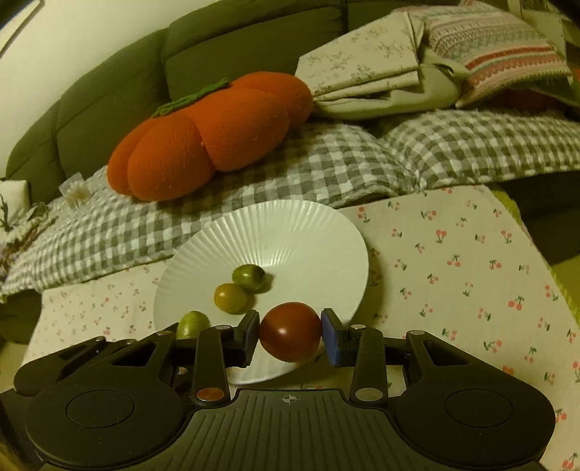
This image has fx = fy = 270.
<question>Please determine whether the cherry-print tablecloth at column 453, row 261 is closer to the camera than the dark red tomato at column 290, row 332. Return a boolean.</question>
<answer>False</answer>
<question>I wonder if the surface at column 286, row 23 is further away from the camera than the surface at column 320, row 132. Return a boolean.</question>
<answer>True</answer>
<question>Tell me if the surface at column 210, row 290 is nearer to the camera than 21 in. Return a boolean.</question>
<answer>True</answer>
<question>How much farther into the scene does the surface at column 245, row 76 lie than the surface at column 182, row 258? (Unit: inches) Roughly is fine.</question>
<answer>4 in</answer>
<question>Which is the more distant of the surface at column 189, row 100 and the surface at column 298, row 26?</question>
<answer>The surface at column 298, row 26</answer>
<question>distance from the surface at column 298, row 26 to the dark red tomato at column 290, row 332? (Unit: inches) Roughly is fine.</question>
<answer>32 in</answer>
